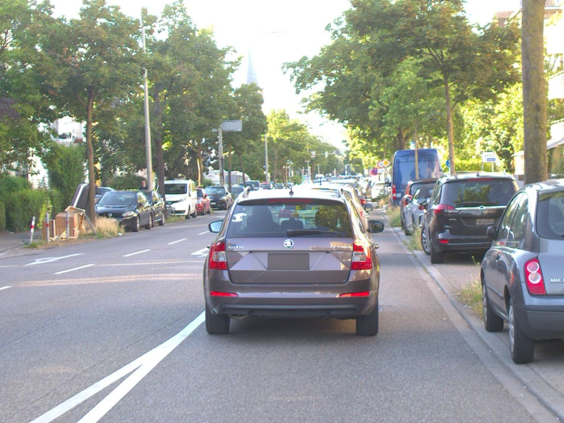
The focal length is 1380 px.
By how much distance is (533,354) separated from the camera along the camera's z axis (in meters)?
11.3

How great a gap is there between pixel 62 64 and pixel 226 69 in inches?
889

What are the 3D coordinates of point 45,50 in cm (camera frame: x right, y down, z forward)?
(-752, -509, 4361)

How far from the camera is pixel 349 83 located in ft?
222

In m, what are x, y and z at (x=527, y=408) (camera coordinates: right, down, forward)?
(1.70, 1.36, 9.59)

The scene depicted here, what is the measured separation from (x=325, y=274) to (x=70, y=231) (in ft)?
104

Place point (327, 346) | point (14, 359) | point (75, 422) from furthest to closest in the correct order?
point (327, 346) → point (14, 359) → point (75, 422)

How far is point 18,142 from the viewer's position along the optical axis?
44.2 m

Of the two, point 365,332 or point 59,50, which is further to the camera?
point 59,50

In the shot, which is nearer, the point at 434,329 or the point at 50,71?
the point at 434,329

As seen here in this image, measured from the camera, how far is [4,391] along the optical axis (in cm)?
1010

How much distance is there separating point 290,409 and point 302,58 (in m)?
55.8

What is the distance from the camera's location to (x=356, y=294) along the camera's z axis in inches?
494

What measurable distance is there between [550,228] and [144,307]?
6.71 meters

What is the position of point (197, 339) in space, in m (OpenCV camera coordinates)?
(-0.81, 1.23, 13.36)

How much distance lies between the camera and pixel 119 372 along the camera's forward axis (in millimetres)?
11292

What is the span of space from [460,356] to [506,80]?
773 inches

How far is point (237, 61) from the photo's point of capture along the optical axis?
76.7 metres

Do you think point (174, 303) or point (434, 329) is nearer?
point (434, 329)

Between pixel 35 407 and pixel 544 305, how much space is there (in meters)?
4.16

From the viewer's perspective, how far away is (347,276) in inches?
497

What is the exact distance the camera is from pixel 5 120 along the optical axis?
43.2 meters

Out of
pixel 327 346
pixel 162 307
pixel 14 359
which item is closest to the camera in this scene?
pixel 14 359
